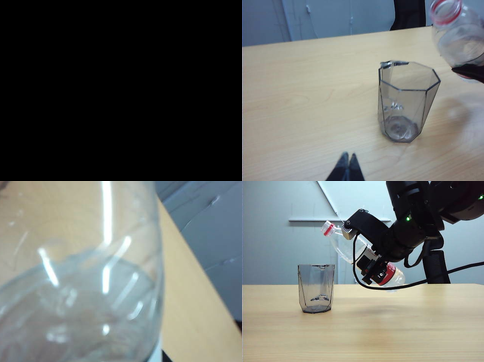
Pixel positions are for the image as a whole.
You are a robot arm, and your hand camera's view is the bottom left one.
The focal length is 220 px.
Input: Which one is more distant from the lens: the spot at (220,201) or the spot at (131,207)?
Output: The farther one is the spot at (220,201).
Input: Depth-wise, which is further back, the spot at (194,280) or the spot at (219,271)?
Output: I think the spot at (219,271).
Input: what's the real distance the spot at (131,207) to the spot at (189,209)
(in meters)
Output: Around 1.31 m.
Input: What is the Euclidean distance between the spot at (202,321) and the spot at (221,247), in meters?
Output: Just about 1.29 m.
Input: Estimate the real-world distance between the spot at (194,280) and the spot at (220,201). (in meters)
Output: Around 1.24 m, point to point.
